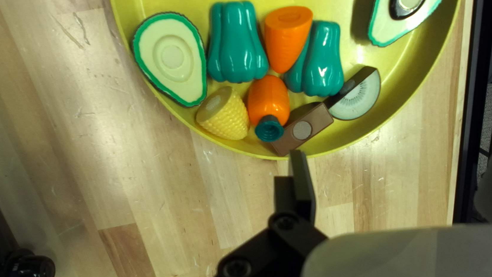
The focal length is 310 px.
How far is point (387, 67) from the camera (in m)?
0.270
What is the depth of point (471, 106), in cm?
29.9
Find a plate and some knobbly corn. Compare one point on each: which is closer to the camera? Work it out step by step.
Plate: at (395, 78), depth ≈ 27.2 cm
Knobbly corn: at (223, 112), depth ≈ 23.0 cm
Comparison: 23.0 < 27.2
Closer: knobbly corn
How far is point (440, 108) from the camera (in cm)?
29.5
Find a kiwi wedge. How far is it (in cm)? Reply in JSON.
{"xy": [357, 98], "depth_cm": 25.6}
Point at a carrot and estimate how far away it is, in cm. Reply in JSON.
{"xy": [285, 36], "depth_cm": 22.0}
